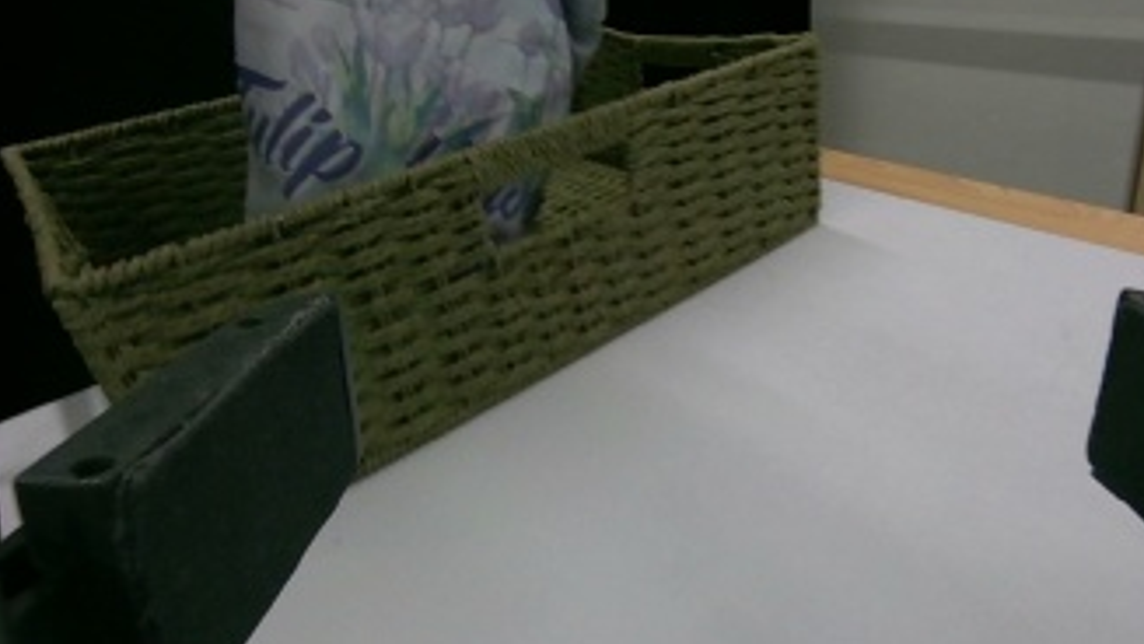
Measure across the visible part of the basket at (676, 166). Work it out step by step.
Real span ≈ 37.7 cm
Edge pixels: (63, 326), (817, 191)
Span in the image = √((817 − 63)² + (326 − 191)²) = 766 px
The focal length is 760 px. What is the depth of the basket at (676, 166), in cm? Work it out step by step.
Depth = focal length × real span / span in the image = 760 × 37.7 / 766 = 37.4 cm
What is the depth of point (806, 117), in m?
0.451
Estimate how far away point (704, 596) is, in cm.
24.7
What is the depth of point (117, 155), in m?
0.444
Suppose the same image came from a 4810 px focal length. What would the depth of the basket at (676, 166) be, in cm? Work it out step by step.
Depth = focal length × real span / span in the image = 4810 × 37.7 / 766 = 236.7 cm
